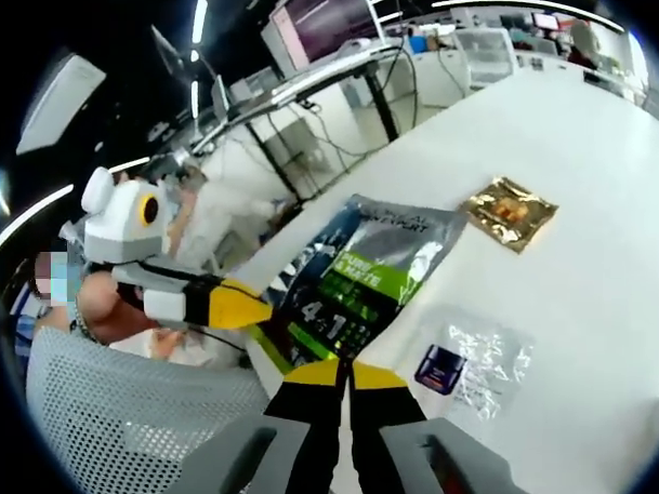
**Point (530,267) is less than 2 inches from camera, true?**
no

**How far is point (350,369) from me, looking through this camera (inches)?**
3.8 inches or so.

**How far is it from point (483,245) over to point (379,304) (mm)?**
Close to 80 millimeters.

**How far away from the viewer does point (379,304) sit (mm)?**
Estimated at 130 millimeters.

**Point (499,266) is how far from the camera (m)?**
Close to 0.112 meters.

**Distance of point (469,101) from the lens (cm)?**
I'd say 30.6 centimeters.

